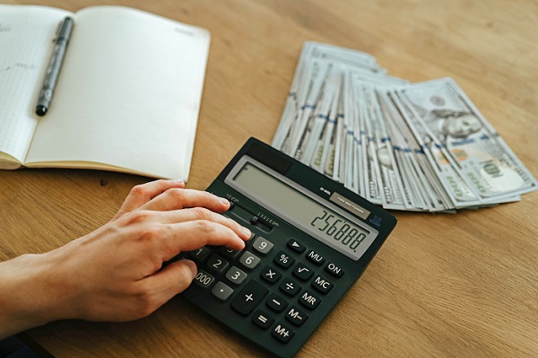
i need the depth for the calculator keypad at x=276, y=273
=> 0.737 meters
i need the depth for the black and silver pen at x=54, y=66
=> 0.874 meters
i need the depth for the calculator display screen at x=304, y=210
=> 0.780 meters
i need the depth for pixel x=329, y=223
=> 0.773 meters
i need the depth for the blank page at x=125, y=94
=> 0.862 meters
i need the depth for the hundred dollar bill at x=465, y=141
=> 0.898 meters
